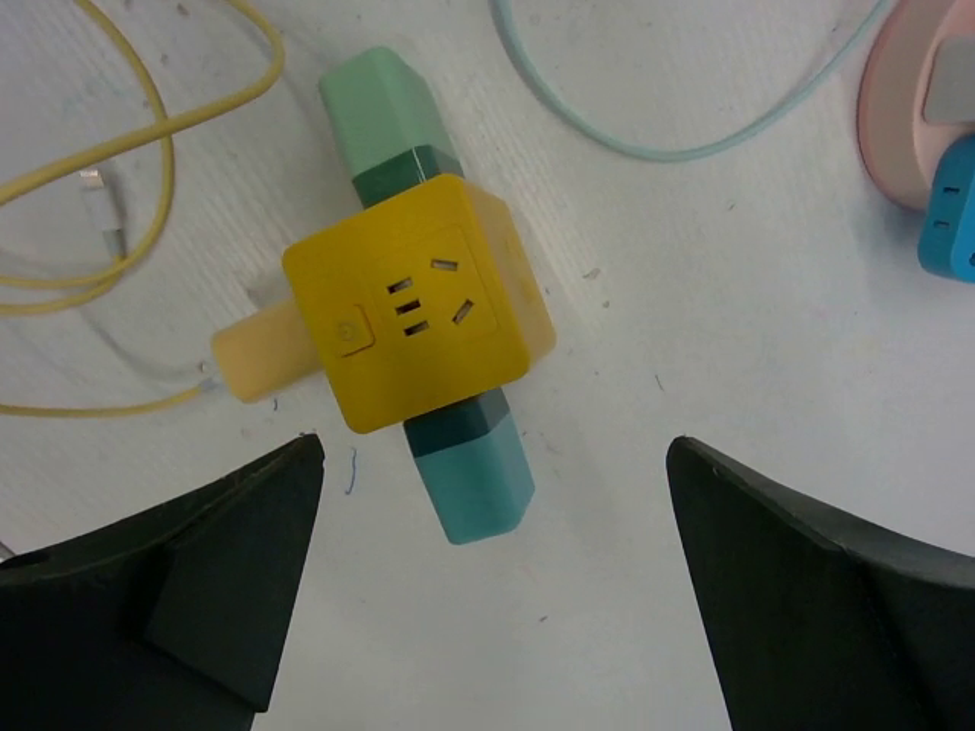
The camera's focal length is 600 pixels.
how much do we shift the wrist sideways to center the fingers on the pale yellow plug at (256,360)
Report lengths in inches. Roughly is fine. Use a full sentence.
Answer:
To be in line with the pale yellow plug at (256,360), the fingertips should slide 3 inches left.
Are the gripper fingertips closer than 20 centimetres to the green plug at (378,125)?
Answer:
yes
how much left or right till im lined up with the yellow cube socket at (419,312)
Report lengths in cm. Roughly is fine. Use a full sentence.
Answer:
Lining my fingers up with the yellow cube socket at (419,312) takes a sideways move of 2 centimetres left.
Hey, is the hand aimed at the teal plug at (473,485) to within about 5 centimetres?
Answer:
yes
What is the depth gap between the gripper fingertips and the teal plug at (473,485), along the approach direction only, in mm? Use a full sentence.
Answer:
The gripper's remaining advance to be level with the teal plug at (473,485) is 9 millimetres.
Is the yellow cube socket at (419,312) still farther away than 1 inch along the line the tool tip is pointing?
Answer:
yes
